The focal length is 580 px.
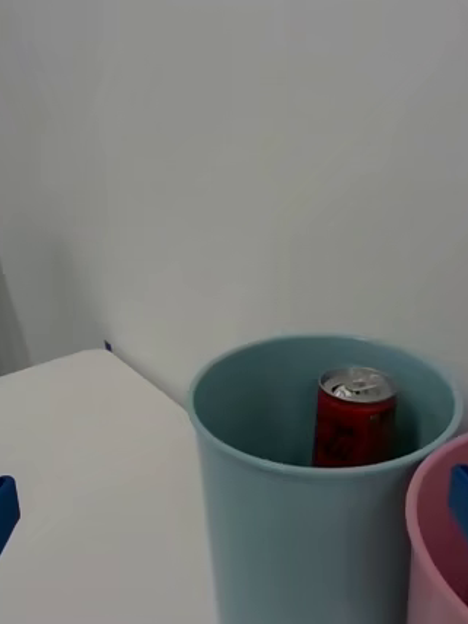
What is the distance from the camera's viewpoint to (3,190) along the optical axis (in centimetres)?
123.6

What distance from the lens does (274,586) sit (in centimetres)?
32.2

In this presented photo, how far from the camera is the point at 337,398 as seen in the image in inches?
14.53

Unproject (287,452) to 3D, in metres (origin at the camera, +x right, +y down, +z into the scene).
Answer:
(0.043, 0.112, 0.453)

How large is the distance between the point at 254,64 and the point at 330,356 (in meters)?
0.25

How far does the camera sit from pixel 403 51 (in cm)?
36.9

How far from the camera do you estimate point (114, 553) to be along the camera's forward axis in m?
0.53

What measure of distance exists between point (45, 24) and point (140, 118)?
290 millimetres

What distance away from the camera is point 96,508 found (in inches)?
23.07

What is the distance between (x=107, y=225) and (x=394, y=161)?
52.5 cm

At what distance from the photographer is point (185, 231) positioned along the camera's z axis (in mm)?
650

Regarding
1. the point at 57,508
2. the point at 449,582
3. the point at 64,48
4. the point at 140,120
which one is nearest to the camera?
the point at 449,582

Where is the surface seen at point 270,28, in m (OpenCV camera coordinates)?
(0.029, -0.226, 0.460)

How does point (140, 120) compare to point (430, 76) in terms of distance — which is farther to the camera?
point (140, 120)

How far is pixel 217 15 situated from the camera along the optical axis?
0.51 metres

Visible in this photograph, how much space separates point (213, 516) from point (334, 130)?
0.947 feet

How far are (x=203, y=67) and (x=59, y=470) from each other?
0.46 metres

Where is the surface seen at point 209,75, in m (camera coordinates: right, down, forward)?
(-0.023, -0.222, 0.541)

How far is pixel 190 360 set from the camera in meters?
0.73

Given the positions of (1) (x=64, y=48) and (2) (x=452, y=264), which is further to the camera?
(1) (x=64, y=48)

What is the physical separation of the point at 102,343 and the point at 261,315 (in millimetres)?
479

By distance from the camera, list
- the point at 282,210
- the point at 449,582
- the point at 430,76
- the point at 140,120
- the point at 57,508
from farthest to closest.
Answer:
the point at 140,120 > the point at 57,508 > the point at 282,210 > the point at 430,76 > the point at 449,582
